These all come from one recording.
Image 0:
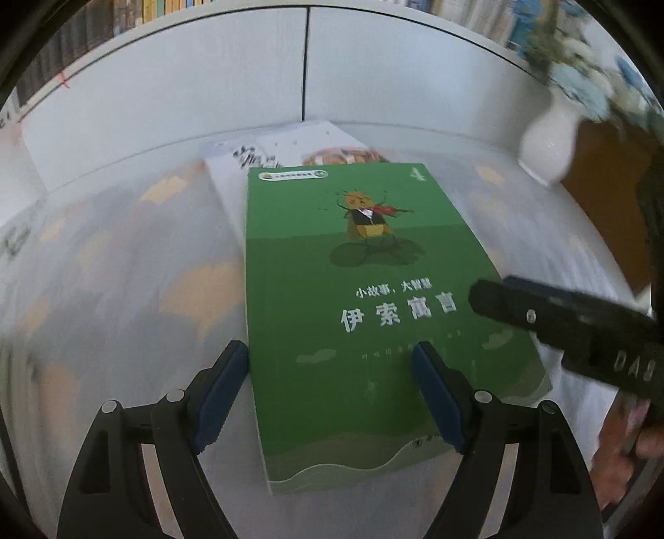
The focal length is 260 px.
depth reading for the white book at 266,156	22.7 centimetres
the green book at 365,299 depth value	13.8 centimetres
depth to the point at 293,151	23.3 centimetres
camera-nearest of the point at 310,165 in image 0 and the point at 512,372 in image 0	The point at 512,372 in image 0
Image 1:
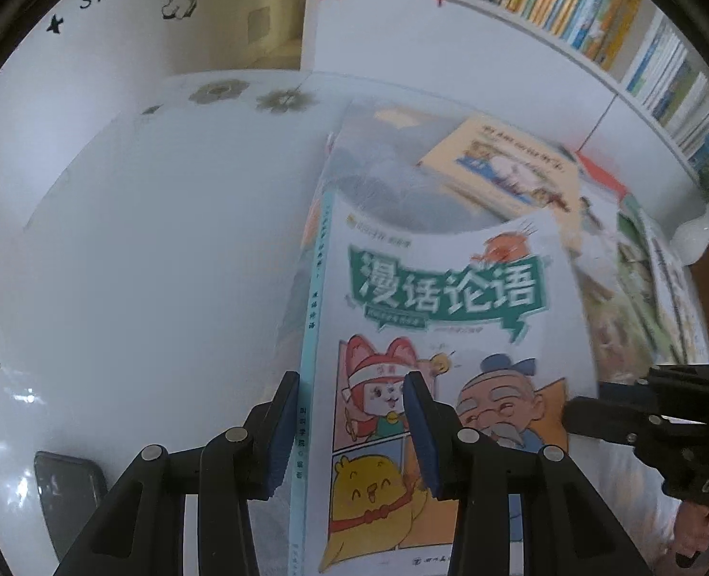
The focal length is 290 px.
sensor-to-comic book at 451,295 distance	17.7 centimetres
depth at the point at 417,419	9.3 centimetres
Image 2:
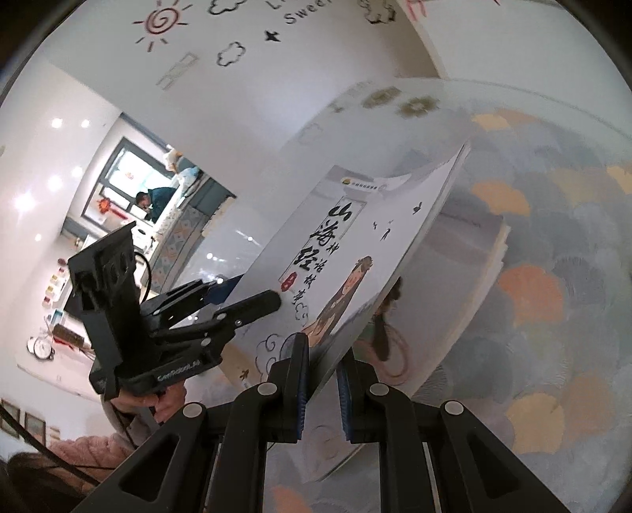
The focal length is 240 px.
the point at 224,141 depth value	111.5 centimetres
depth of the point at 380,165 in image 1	23.9 centimetres
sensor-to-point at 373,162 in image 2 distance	24.1 centimetres
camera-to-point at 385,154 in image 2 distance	24.0 centimetres
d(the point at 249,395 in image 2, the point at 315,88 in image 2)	154.4 centimetres
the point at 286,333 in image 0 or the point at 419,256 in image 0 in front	The point at 286,333 in image 0
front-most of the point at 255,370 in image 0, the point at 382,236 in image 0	The point at 255,370 in image 0
